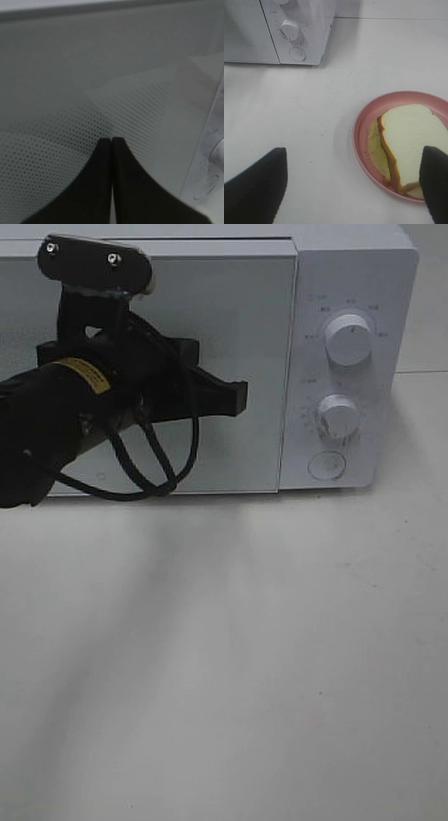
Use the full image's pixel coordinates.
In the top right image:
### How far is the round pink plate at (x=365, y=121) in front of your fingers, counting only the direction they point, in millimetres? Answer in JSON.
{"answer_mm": 281}

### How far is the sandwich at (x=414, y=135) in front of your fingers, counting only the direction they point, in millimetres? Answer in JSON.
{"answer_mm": 213}

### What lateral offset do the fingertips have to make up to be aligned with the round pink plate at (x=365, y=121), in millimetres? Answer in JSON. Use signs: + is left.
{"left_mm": -27}

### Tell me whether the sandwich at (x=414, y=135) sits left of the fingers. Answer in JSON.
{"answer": false}

